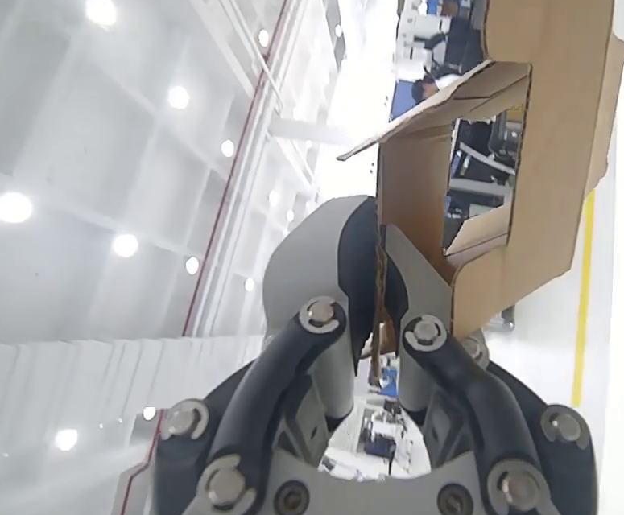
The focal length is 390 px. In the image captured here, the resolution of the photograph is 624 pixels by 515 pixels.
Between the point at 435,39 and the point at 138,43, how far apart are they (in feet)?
12.141

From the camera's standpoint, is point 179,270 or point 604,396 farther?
point 179,270

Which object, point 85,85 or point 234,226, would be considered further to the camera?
point 234,226

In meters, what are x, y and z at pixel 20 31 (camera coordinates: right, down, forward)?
(-2.857, -2.195, 3.872)

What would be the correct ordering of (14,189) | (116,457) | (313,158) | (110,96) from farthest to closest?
(313,158), (116,457), (110,96), (14,189)

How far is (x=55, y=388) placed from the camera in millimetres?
4431

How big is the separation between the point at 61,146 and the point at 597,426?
17.204ft

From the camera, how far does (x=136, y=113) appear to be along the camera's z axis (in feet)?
16.666

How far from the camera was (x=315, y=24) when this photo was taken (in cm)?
728.6

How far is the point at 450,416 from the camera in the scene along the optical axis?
77 mm

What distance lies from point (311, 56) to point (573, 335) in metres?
7.345

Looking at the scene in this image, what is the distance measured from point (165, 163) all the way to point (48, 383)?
2961mm

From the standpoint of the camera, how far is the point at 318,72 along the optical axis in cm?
770.8

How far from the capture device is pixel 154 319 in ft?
19.459

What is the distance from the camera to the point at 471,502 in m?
0.058

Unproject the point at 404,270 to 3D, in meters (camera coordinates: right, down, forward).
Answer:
(0.027, 0.004, 0.110)

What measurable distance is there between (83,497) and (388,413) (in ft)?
17.384

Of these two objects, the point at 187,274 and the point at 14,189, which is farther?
the point at 187,274

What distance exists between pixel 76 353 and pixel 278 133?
15.178ft

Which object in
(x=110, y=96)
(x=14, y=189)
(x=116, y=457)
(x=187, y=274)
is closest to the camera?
(x=14, y=189)

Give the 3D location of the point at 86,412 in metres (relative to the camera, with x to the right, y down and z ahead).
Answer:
(-2.572, 1.771, 4.830)

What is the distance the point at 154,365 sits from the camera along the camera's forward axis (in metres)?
5.563

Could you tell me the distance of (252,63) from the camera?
6.712 meters
